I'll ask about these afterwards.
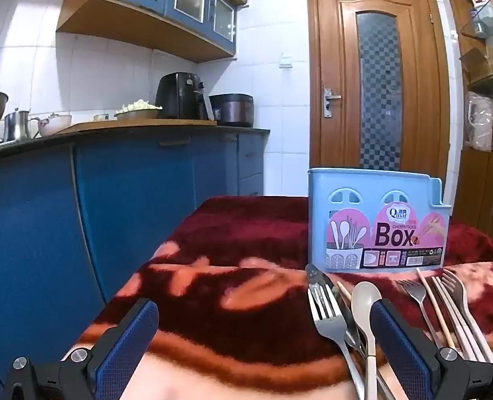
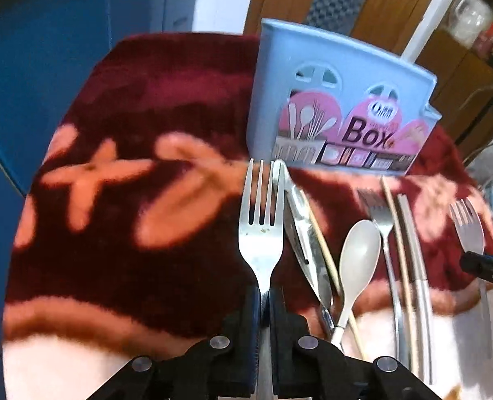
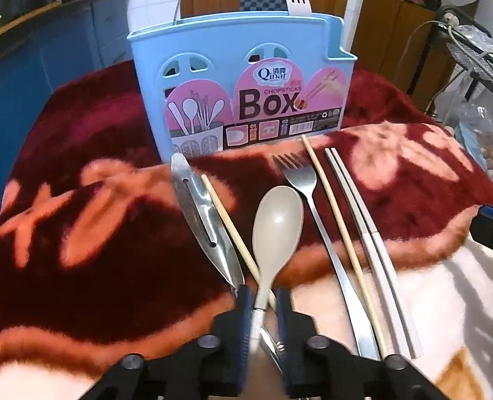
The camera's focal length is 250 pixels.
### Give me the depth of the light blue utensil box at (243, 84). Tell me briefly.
0.178 m.

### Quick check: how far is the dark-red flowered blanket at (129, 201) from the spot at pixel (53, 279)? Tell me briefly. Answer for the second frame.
Straight line: 0.080 m.

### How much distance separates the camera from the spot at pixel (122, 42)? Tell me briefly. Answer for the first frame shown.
The camera is 1.005 m from the spot at pixel (122, 42).

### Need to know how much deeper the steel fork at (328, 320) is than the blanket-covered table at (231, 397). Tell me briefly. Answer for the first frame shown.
0.056 m.

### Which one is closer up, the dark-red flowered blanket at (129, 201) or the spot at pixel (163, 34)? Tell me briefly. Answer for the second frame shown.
The closer one is the dark-red flowered blanket at (129, 201).

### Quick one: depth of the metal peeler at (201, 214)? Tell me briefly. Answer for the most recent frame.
Close to 0.161 m.

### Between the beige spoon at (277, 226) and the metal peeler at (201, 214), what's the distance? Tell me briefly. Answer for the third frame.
Roughly 0.050 m in a straight line.

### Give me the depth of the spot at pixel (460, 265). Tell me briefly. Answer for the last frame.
0.141 m or so.

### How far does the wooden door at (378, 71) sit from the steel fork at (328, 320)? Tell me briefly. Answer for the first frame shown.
They're about 1.531 m apart.

